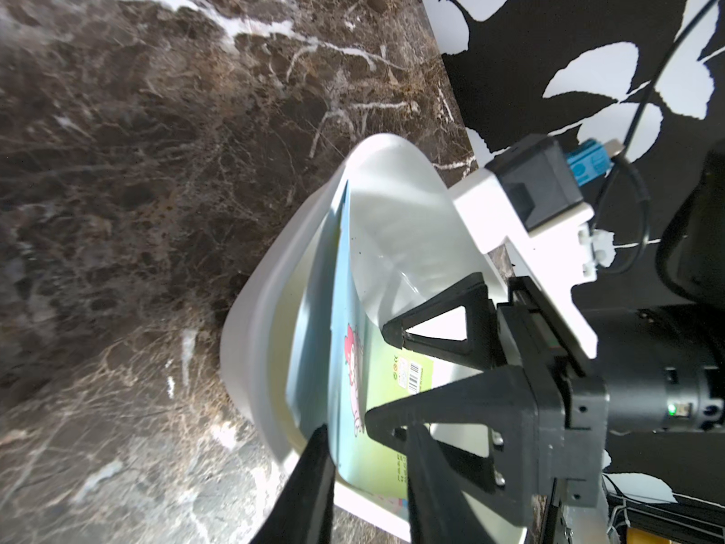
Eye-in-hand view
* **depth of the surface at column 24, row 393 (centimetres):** 10.8
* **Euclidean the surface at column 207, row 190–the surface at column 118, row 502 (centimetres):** 13.0
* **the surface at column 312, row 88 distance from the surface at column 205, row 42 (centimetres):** 7.2
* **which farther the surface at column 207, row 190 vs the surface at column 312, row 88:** surface at column 312, row 88
